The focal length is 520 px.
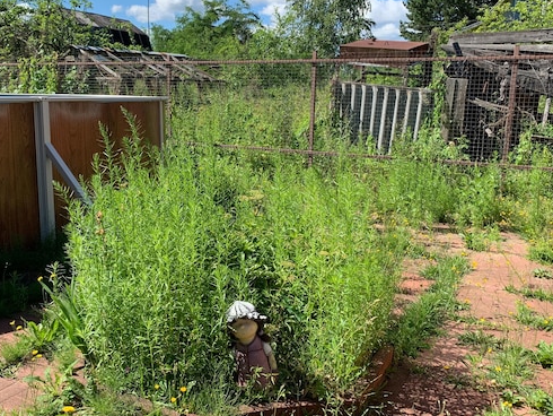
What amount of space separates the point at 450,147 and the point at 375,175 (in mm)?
1511

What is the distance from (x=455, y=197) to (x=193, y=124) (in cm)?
456

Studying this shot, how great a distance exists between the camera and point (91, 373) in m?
2.63

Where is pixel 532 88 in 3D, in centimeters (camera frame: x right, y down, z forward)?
(404, -189, 830)

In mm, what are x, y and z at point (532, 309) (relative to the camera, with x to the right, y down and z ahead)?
(1967, 777, 4075)

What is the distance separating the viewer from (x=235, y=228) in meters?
3.11

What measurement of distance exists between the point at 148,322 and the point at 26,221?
10.5ft

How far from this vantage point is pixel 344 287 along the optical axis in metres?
2.59

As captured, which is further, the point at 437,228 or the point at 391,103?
the point at 391,103

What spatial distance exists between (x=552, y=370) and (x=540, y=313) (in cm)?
93

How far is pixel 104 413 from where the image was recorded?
7.83 ft

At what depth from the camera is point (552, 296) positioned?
4296 mm

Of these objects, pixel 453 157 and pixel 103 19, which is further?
pixel 103 19

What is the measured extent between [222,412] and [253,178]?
3.60 metres

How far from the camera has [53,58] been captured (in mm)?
10833

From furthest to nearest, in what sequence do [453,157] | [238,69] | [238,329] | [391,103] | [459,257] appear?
1. [238,69]
2. [391,103]
3. [453,157]
4. [459,257]
5. [238,329]

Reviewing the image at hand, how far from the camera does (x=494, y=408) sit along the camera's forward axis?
2.67 meters

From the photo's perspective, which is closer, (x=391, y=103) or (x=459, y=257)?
(x=459, y=257)

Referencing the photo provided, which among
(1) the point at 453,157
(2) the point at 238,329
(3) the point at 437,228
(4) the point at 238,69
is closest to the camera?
(2) the point at 238,329

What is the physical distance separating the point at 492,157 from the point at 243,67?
251 inches

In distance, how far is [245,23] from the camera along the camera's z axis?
42322mm

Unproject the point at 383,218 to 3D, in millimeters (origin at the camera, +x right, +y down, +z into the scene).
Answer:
(1182, 118, 5785)

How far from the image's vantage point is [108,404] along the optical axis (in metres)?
2.39
